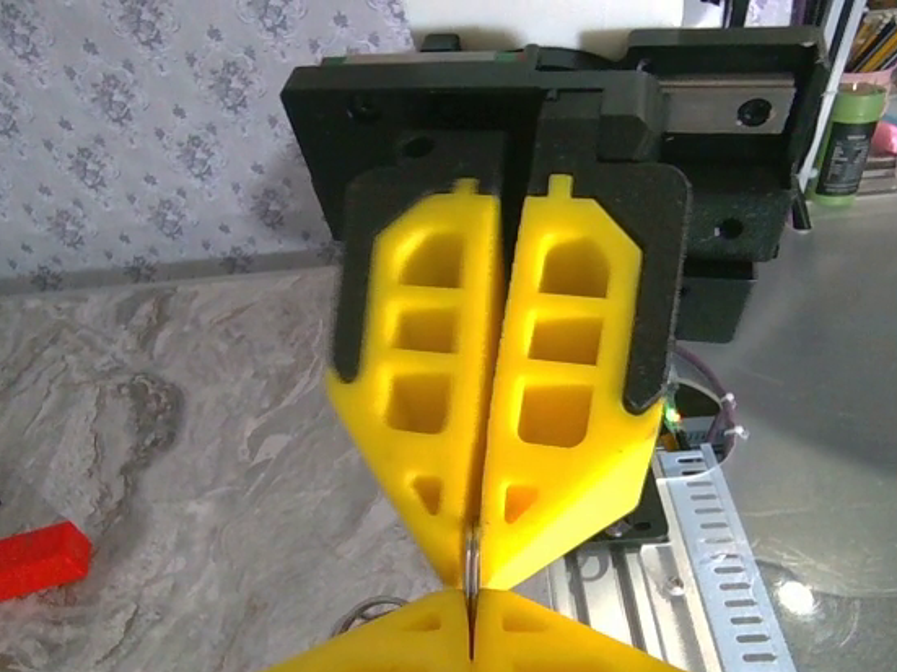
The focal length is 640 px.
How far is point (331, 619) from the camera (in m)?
0.397
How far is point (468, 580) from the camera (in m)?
0.093
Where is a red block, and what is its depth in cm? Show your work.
Pixel: (20, 565)
Edges: (23, 535), (38, 589)
Span in the image = sqrt((38 - 23)^2 + (589 - 535)^2) = 56 px
Physical span ≈ 3.8 cm
Depth = focal length * physical span / span in the image = 640 * 3.8 / 56 = 43.4 cm
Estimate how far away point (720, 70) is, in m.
0.114
